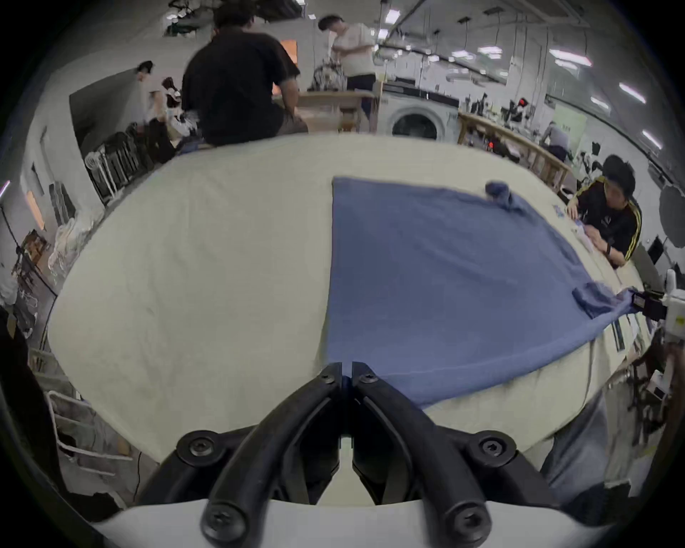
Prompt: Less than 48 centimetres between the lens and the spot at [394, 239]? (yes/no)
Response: yes

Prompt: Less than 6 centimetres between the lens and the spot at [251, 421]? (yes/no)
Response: no

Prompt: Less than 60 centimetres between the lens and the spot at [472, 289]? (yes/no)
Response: yes

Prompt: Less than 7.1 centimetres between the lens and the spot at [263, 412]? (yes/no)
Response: no

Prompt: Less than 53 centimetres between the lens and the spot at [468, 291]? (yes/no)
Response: yes

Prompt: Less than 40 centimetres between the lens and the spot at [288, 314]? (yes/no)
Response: yes

